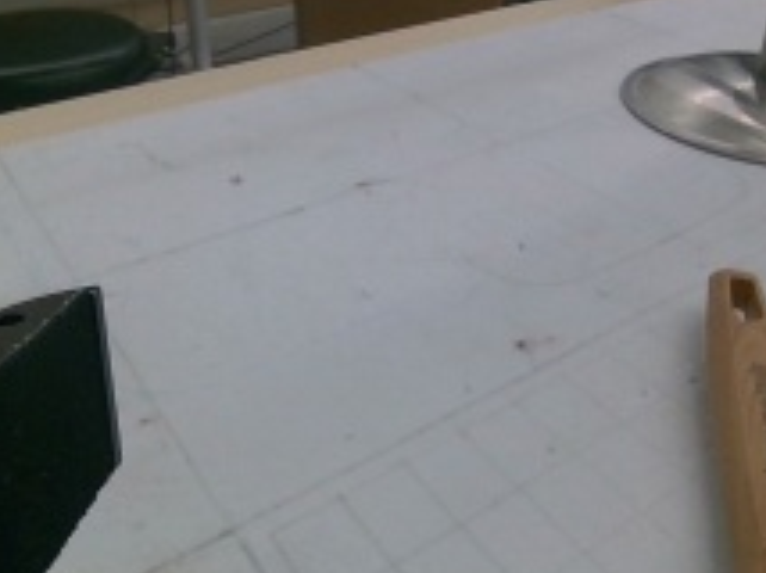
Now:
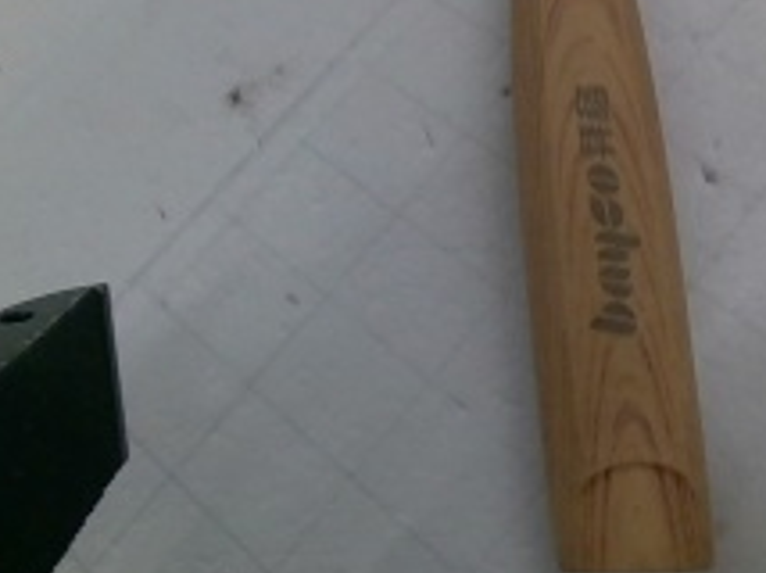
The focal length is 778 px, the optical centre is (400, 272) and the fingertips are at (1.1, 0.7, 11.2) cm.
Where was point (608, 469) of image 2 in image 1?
out of view
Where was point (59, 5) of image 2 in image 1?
[412, 278]
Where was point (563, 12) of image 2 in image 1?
[743, 331]
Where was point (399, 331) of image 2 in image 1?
[621, 482]
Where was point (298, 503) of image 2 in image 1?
[548, 558]
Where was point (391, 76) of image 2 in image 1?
[621, 358]
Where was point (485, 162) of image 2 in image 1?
[679, 411]
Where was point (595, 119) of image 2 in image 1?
[764, 379]
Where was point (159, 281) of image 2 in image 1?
[462, 421]
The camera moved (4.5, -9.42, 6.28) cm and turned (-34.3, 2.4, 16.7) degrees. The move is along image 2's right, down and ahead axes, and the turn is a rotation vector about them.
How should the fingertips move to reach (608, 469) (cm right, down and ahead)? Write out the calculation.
In image 1: out of view, so can't triangulate
Depth by eye ≈ 10.4 cm
Right of the camera = (x - centre x) × depth / focal length = (608 - 400) × 10.4 / 778 = 2.8 cm
Down from the camera = (y - centre y) × depth / focal length = (469 - 272) × 10.4 / 778 = 2.6 cm
Offset = (right, down, depth) - fingertips = (2.8, 2.6, 10.4) - (1.1, 0.7, 11.2) = (1.7, 1.9, -0.8) cm
Would closing now pinch that exact spot? maybe
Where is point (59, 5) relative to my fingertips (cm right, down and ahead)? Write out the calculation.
In image 1: (412, 278)
Lens distortion: small
With the camera's turn undone = (412, 278) rotated by (34.3, -2.4, -16.7) degrees = (301, -241)
Shift in y = -241 - 5 = -246 px
Pixels from centre = -241 - 272 = -513 px
Depth = (focal length × move down - pixels from centre × move ahead) / shift = (778 × (-9.42) - (-513) × 6.28) / (-246) = (-7328.76 - (-3221.64)) / (-246) = -4107.12 / (-246) = 16.7 cm
Right of the camera = (x - centre x) × depth / focal length = (59 - 400) × 16.7 / 778 = -7.3 cm
Down from the camera = (y - centre y) × depth / focal length = (5 - 272) × 16.7 / 778 = -5.7 cm
Offset = (right, down, depth) - fingertips = (-7.3, -5.7, 16.7) - (1.1, 0.7, 11.2) = (-8.4, -6.4, 5.5) cm
Would closing now pinch that exact spot? no
